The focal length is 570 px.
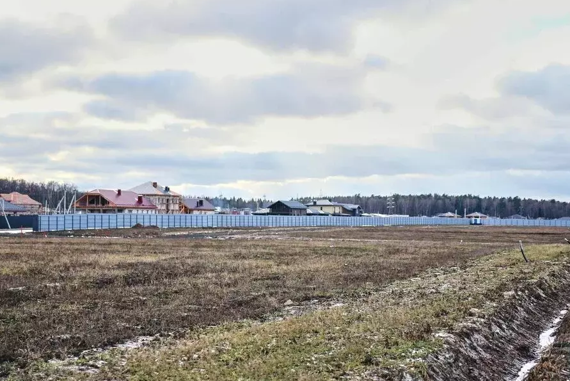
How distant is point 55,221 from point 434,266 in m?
60.9

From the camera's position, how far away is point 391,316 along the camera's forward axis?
15551 mm

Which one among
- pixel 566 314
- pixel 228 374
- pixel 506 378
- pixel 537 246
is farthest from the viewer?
pixel 537 246

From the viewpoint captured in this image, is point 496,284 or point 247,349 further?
point 496,284

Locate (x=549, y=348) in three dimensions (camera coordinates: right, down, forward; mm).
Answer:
(6870, 4085, 14589)

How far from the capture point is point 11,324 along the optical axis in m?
14.9

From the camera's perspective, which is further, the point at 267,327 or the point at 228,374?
the point at 267,327

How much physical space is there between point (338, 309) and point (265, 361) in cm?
641

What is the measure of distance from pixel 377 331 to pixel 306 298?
6.89m

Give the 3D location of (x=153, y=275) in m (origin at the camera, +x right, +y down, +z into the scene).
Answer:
(-6.12, 3.98, 26.67)

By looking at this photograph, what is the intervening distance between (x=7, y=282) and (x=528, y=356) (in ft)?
64.3

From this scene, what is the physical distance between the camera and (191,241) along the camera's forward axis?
56.2m

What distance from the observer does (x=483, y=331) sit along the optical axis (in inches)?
581

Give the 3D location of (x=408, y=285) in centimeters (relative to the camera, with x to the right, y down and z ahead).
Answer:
(509, 391, 2334)

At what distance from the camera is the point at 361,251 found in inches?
1751

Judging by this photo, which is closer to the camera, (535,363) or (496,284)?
(535,363)

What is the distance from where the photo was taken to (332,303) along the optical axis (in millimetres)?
19397

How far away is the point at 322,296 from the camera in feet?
68.5

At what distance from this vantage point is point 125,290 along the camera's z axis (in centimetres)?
2190

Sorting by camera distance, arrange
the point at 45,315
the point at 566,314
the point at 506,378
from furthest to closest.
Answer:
the point at 566,314 > the point at 45,315 > the point at 506,378

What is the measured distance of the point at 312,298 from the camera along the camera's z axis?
67.2ft

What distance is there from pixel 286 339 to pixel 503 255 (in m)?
31.2

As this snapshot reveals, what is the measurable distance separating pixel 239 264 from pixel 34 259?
12.0 m
